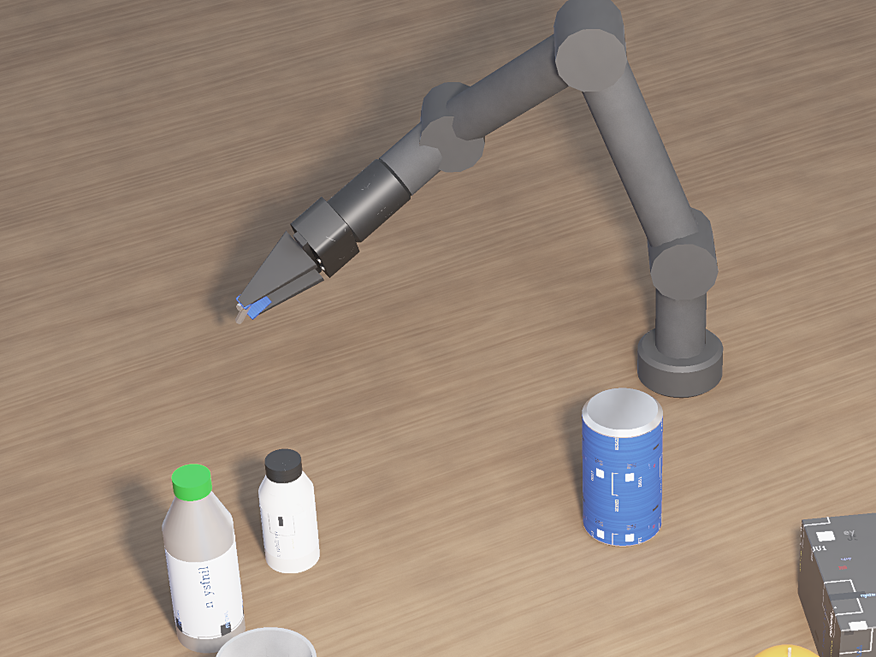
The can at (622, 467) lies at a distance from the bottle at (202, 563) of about 1 ft.
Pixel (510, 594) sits 6 ft from the camera.
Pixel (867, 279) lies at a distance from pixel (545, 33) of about 2 ft.
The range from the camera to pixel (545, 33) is 9 ft.
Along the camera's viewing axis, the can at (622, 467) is 6 ft out.
